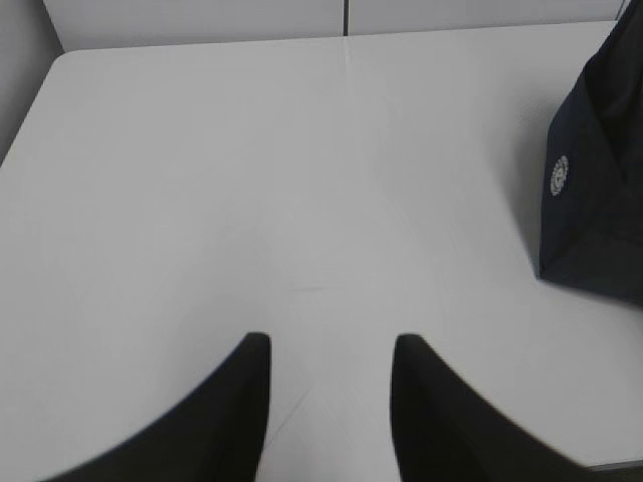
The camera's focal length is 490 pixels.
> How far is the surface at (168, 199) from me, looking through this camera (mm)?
The camera is 483 millimetres from the surface at (168, 199).
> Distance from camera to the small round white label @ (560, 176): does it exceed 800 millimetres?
Nope
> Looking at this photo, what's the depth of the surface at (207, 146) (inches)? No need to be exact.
Around 21 inches.
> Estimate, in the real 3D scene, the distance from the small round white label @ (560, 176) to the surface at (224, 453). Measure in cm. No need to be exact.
41 centimetres
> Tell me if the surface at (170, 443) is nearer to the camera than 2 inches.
Nope
